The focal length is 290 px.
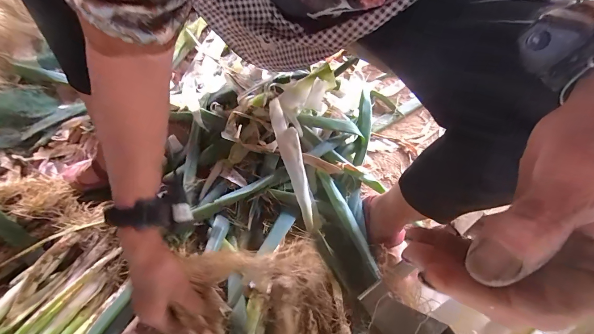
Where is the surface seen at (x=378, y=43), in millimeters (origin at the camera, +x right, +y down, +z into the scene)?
(116, -175, 410)

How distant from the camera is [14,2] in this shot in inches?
28.60

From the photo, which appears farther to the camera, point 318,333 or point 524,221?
point 318,333

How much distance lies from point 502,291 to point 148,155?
1.167 feet

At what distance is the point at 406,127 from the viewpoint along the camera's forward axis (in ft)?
2.390

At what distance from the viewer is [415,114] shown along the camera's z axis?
0.741 meters

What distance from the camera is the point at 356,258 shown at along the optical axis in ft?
1.909

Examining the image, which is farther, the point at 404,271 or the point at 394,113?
the point at 394,113

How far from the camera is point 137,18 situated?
0.276 metres

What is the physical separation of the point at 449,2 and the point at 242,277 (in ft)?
1.704

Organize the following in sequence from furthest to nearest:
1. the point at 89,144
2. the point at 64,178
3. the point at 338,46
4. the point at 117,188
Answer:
the point at 89,144 → the point at 64,178 → the point at 338,46 → the point at 117,188

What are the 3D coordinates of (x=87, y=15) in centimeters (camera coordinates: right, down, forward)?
(-19.2, -13.8, 26.4)

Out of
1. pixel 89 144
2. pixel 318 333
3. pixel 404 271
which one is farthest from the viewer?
pixel 89 144

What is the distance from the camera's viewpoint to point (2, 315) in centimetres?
47.8

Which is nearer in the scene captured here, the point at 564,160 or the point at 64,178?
the point at 564,160

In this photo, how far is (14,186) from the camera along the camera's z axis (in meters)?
0.584

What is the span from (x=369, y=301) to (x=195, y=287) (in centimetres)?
25.2

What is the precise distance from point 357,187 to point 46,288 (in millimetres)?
603

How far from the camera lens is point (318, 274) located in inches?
21.13

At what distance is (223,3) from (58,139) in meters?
0.559

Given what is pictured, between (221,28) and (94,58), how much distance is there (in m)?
0.238

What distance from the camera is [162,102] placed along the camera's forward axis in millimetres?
358

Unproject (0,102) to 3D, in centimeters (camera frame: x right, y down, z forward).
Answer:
(-76.3, -16.6, 74.2)
